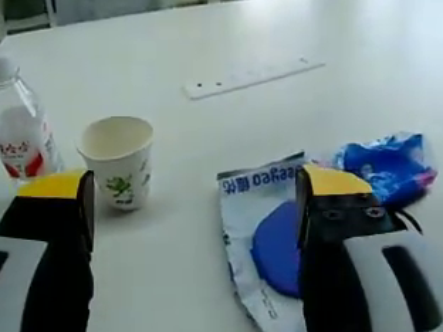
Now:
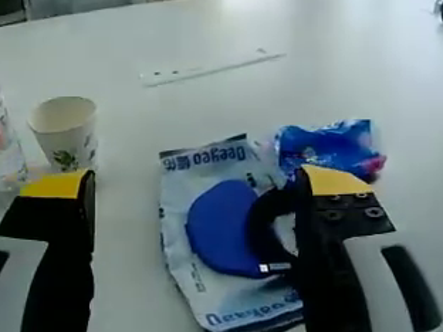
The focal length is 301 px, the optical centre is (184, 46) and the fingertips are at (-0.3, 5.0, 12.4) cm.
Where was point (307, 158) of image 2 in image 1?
[364, 175]
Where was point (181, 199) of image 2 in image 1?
[244, 223]
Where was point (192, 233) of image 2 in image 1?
[258, 258]
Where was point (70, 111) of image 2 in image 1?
[124, 134]
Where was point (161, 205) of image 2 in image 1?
[225, 230]
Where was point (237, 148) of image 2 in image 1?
[296, 167]
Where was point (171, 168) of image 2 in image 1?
[230, 190]
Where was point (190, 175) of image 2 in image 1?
[251, 197]
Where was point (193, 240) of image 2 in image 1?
[260, 266]
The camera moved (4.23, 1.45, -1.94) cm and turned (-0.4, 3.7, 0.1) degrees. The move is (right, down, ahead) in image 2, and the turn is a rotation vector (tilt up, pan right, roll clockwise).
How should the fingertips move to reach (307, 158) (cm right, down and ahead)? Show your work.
Same point in image 1: (364, 175)
Lens distortion: too large to triangulate
Depth by eye ≈ 28.4 cm
Right of the camera ≈ 13.0 cm
Down from the camera ≈ 11.8 cm
From the fingertips = (right, down, depth) − fingertips = (13.0, 11.8, 28.4) − (-0.3, 5.0, 12.4) = (13.3, 6.8, 16.0) cm
Is that point where the fingertips would close? no
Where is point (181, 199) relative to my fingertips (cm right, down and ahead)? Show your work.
Same point in image 1: (244, 223)
Lens distortion: too large to triangulate
Depth by eye ≈ 26.2 cm
Right of the camera ≈ -0.4 cm
Down from the camera ≈ 14.7 cm
From the fingertips = (right, down, depth) − fingertips = (-0.4, 14.7, 26.2) − (-0.3, 5.0, 12.4) = (-0.1, 9.7, 13.8) cm
Is that point where the fingertips would close? no
